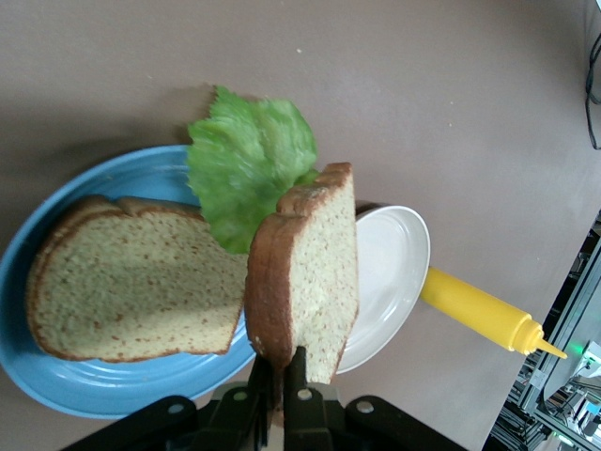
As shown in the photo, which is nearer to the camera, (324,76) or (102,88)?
(102,88)

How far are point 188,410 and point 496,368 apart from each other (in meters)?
1.041

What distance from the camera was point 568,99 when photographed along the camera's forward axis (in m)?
0.595

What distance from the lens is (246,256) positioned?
23.4cm

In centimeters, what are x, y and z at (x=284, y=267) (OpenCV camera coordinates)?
(-0.7, 1.4, 13.8)

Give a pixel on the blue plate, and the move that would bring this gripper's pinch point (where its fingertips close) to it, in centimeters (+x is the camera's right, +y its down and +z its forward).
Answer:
[95, 389], offset (-13.3, 4.7, 8.3)

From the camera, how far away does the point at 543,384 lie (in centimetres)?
165.1

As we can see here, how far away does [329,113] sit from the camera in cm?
30.3

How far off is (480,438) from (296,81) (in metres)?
1.279

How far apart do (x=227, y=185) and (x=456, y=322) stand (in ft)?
1.877

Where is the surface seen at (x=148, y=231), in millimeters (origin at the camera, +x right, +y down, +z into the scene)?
(-85, 1, 198)

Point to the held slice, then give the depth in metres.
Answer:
(310, 268), 0.154 metres

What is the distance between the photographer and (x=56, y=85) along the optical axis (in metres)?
0.187

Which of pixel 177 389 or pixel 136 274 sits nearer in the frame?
pixel 136 274

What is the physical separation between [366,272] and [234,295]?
0.680 ft

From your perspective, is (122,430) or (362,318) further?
(362,318)

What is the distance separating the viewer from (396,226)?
1.335ft

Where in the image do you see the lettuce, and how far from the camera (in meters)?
[246,169], 0.210 meters

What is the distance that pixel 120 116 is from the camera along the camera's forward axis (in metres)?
0.210

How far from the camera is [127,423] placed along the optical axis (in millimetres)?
102
